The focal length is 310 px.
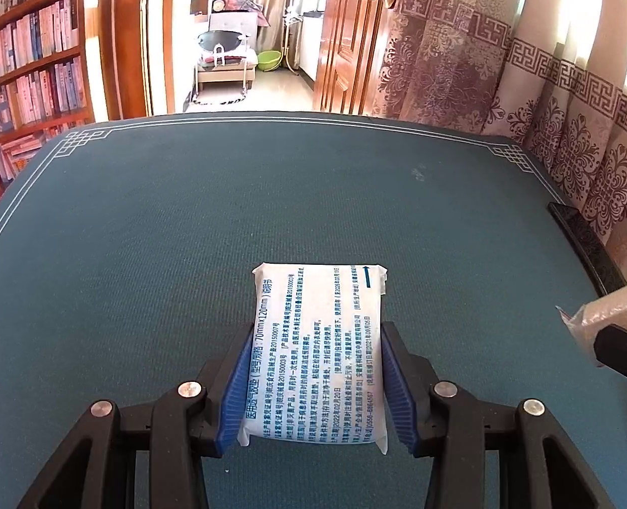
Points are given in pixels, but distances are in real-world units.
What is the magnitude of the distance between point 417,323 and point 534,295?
0.130 m

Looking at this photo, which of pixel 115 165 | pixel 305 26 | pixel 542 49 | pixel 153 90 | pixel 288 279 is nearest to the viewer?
pixel 288 279

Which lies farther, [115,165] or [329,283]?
[115,165]

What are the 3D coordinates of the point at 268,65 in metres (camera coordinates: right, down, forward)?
(-0.603, -2.505, 3.520)

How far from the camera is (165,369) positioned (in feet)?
0.495

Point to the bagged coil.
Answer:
(618, 317)

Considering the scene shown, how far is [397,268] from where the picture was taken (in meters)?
0.222

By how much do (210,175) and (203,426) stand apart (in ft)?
0.807

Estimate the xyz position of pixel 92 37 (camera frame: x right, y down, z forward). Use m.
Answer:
(-0.754, -0.735, 0.644)

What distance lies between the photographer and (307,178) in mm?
285

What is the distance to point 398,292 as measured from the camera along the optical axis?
0.208 metres

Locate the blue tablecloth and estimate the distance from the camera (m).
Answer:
[218, 216], 0.236 m

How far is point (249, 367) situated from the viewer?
102mm

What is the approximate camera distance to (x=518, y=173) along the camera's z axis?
378mm

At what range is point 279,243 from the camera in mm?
225

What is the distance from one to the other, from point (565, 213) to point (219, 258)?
42.0 cm

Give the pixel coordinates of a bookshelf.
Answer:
(2, 116)

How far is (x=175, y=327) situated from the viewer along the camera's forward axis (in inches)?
6.65

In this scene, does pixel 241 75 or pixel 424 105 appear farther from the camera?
pixel 241 75
